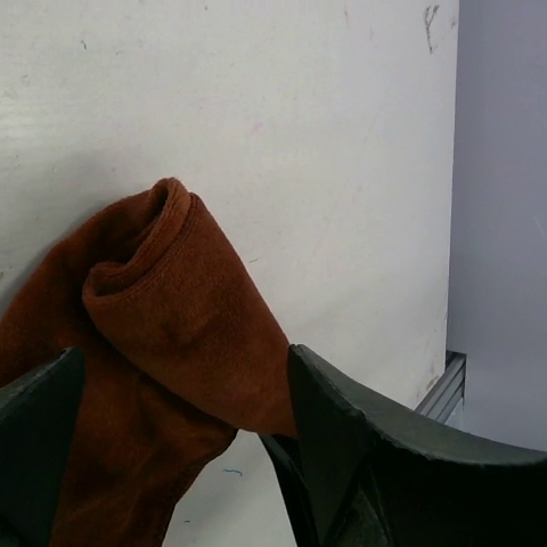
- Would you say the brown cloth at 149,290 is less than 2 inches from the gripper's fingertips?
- Yep
